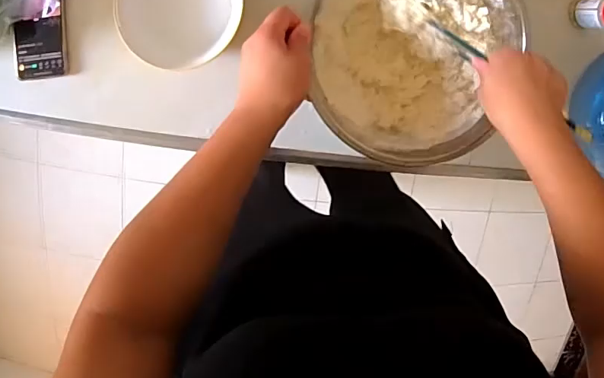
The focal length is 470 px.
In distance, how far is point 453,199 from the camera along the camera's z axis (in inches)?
58.59

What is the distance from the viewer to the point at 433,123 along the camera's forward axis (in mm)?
520

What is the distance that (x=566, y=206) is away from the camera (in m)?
0.347

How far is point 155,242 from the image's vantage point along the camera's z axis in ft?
1.051

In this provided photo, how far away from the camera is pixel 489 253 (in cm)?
160.3

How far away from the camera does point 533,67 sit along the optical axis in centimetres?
38.9
